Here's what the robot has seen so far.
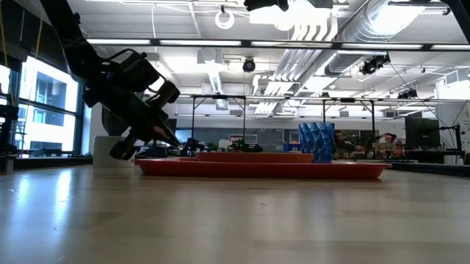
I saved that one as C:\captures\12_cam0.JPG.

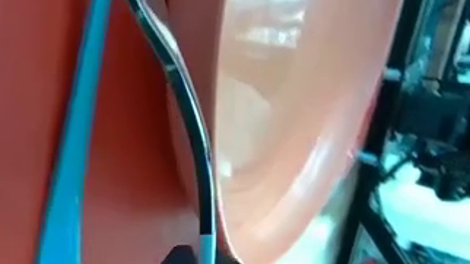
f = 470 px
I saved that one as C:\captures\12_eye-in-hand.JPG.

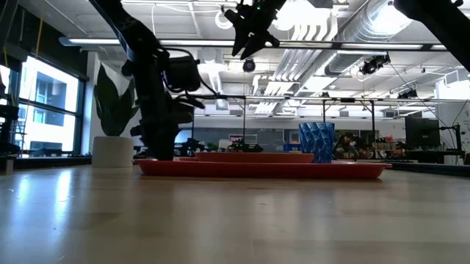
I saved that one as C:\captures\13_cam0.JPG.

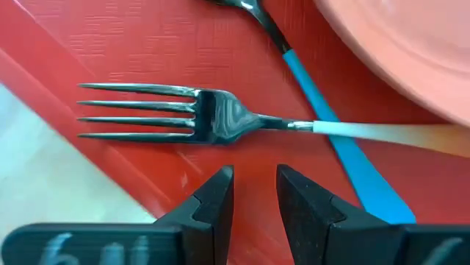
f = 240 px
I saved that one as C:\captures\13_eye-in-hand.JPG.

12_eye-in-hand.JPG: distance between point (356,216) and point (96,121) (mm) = 586
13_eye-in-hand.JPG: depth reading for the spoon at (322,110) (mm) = 118
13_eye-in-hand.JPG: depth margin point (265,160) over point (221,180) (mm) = 34
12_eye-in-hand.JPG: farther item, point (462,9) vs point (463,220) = point (463,220)
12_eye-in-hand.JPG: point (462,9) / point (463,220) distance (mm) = 3410
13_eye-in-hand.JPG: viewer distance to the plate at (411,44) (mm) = 114
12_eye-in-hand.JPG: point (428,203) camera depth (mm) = 4608
